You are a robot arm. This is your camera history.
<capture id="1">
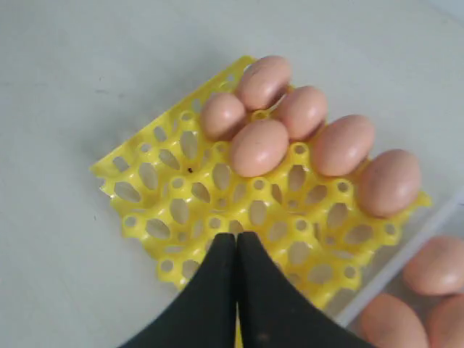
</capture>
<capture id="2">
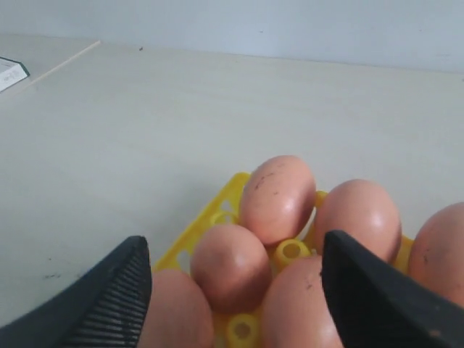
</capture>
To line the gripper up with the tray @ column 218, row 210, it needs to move 0.009 metres left.
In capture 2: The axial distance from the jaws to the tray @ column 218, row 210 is 0.115 metres.
